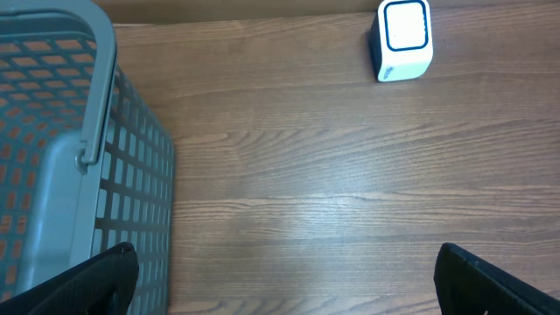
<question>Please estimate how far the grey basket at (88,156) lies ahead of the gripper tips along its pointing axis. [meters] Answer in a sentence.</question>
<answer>The remaining forward travel before the fingers are even with the grey basket at (88,156) is 0.133 meters.</answer>
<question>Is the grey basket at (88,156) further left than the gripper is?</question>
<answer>Yes.</answer>
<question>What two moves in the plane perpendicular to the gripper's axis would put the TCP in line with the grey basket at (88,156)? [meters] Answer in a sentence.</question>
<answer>The in-plane displacement from the gripper axis to the grey basket at (88,156) amounts to 0.154 meters left and 0.026 meters down.</answer>
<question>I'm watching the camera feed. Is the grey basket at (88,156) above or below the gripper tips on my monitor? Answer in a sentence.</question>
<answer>The grey basket at (88,156) appears above the gripper tips in the photo.</answer>
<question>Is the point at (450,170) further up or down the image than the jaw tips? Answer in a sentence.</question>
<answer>The point at (450,170) is further up in the image.</answer>
